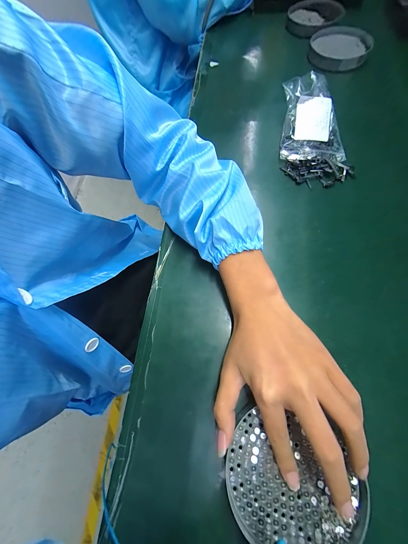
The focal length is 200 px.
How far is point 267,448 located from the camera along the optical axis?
0.183 meters

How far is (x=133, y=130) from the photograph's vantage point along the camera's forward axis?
20.3 cm

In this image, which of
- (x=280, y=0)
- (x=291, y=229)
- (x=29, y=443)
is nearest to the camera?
(x=291, y=229)

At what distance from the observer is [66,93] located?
169 millimetres

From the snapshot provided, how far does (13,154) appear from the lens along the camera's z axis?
0.507 ft

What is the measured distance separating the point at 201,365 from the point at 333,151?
0.361 m

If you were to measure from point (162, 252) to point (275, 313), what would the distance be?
0.537ft

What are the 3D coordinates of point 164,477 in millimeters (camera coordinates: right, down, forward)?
(-38, 198, 193)

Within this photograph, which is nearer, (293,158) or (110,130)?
(110,130)

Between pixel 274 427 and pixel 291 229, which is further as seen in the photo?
pixel 291 229

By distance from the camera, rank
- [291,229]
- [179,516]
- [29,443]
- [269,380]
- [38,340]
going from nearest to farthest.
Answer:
1. [269,380]
2. [179,516]
3. [38,340]
4. [291,229]
5. [29,443]

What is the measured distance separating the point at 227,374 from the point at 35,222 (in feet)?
0.763

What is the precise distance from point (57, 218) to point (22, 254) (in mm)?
46

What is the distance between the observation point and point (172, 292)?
0.256 meters

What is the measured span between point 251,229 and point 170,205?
0.116m

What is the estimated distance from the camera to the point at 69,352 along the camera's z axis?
10.23 inches

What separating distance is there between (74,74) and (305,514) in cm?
41.5

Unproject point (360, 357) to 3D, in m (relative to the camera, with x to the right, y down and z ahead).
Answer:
(0.171, 0.094, 0.220)

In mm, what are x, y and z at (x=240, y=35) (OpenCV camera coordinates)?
(98, -625, 530)

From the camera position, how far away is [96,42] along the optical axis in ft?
0.604

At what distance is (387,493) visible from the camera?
0.591 ft

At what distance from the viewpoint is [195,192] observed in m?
0.227

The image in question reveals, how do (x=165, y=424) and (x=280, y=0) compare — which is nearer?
(x=165, y=424)
